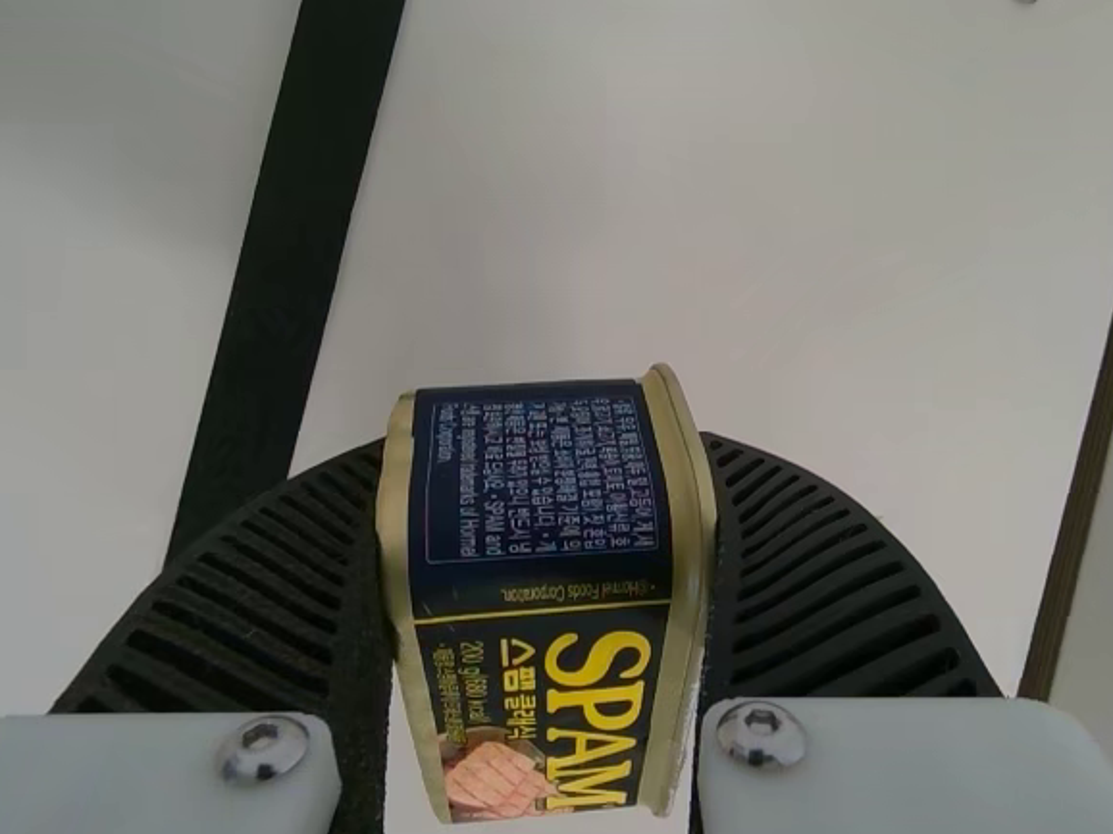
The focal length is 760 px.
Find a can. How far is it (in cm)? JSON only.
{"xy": [540, 509], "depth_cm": 10.2}
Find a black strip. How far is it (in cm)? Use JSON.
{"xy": [301, 253], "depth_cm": 19.4}
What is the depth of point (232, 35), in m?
0.184
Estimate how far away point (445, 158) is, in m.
0.203
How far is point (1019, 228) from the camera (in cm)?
27.3
